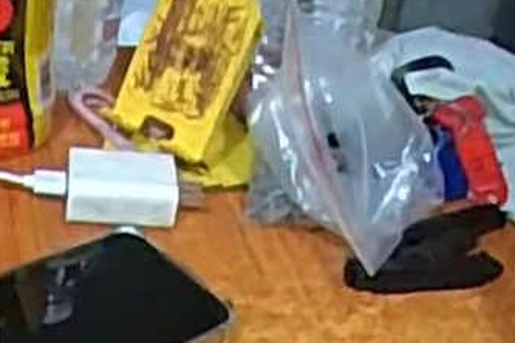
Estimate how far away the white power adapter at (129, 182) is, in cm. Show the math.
Endpoints: (65, 188), (180, 188)
True size ≈ 5.6 cm
Apparent size = 180 − 65 = 115 px
Focal length ≈ 1070 px
Depth = focal length × true size ÷ apparent size = 1070 × 5.6 ÷ 115 = 52.1 cm
